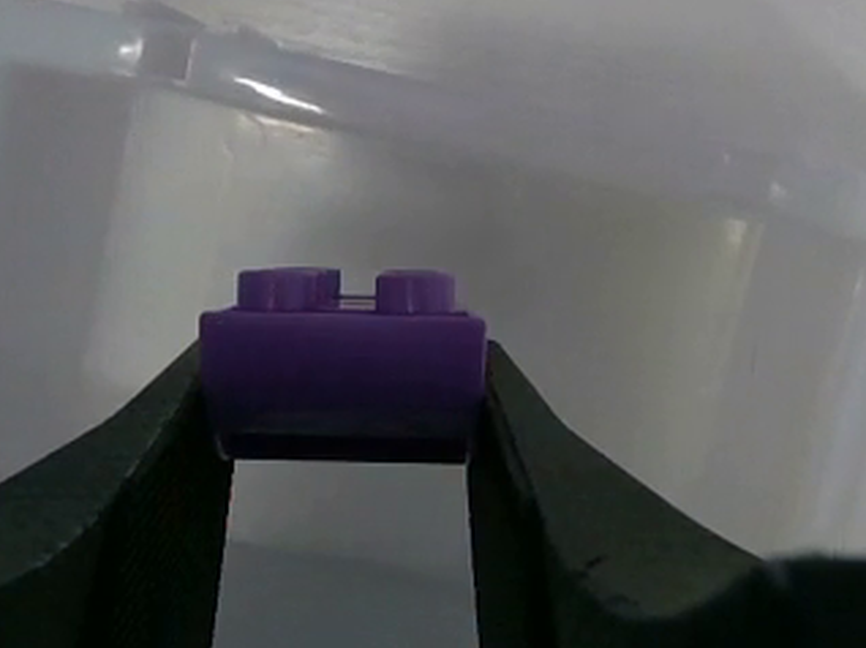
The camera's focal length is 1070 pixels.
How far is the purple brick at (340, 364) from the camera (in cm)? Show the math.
True span ≈ 3.2 cm
Edges: (199, 361), (482, 368)
Apparent span = √((482 − 199)² + (368 − 361)²) = 283 px
Distance from the camera = focal length × true span ÷ apparent span = 1070 × 3.2 ÷ 283 = 12.1 cm
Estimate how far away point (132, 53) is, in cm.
16.7
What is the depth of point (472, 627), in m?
0.25
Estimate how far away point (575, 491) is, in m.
0.09
